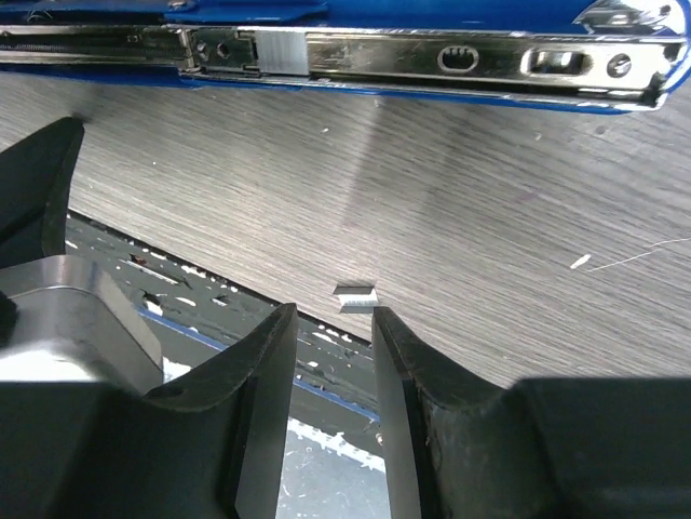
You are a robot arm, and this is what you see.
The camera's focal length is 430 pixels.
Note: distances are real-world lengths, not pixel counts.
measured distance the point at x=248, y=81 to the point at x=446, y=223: 9.2 centimetres
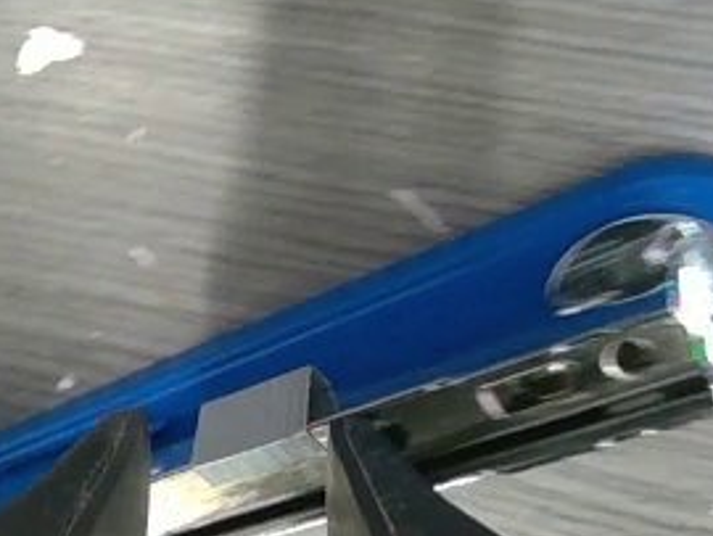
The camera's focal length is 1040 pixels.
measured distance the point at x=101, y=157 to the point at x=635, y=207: 8.4 centimetres
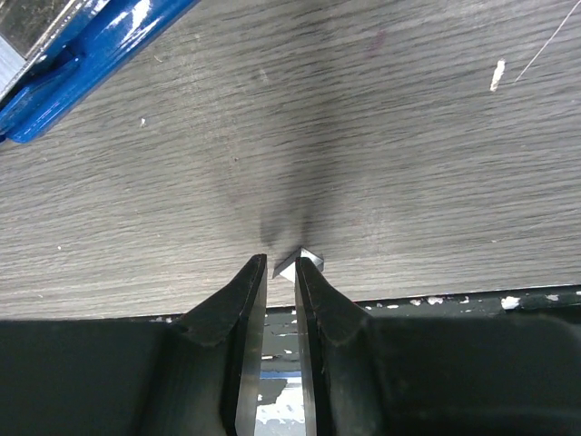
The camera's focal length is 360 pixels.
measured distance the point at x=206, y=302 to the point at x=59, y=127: 9.0 centimetres
